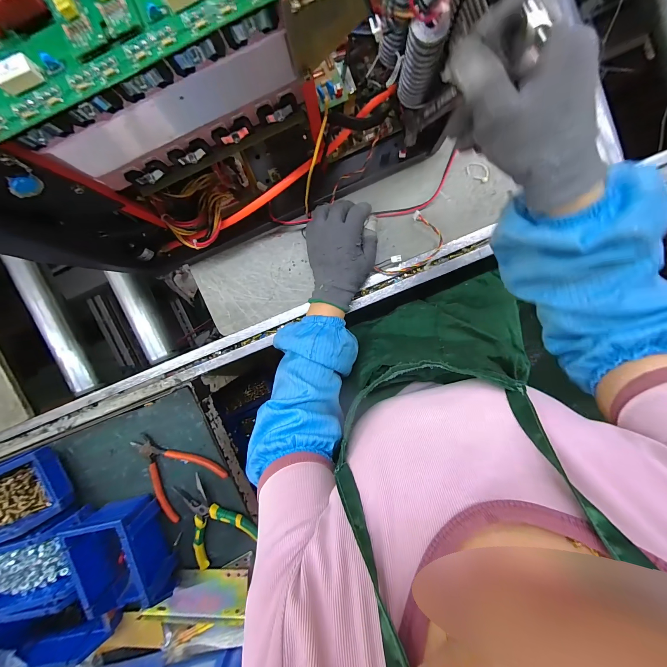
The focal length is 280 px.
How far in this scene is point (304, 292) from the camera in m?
0.432

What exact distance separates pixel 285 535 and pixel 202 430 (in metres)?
0.269

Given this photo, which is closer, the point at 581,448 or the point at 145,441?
the point at 581,448

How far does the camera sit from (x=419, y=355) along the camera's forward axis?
425 millimetres

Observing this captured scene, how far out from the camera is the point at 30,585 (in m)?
0.411

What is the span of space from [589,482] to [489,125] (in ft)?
0.796

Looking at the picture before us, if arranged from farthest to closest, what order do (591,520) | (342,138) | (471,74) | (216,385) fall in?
1. (216,385)
2. (342,138)
3. (471,74)
4. (591,520)

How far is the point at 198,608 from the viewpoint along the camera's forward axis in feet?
1.534

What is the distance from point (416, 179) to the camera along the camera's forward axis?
41.5 centimetres

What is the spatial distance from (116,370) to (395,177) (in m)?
0.819

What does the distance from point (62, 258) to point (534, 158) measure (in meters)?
0.443

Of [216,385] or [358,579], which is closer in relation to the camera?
[358,579]

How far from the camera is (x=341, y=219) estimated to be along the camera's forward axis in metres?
0.367

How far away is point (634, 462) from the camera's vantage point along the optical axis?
0.182 metres

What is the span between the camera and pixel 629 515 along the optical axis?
163mm

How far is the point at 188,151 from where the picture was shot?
272 millimetres

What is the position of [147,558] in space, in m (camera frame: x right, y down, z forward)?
(-0.267, 0.323, 0.406)

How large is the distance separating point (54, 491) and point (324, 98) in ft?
2.096

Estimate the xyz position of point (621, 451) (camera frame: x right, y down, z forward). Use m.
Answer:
(0.193, 0.079, 0.190)

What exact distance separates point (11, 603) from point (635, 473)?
76.6cm

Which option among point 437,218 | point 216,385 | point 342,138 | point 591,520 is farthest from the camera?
point 216,385

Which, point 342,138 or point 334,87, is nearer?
point 334,87

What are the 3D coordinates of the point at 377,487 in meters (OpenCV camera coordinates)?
(0.034, 0.120, 0.221)
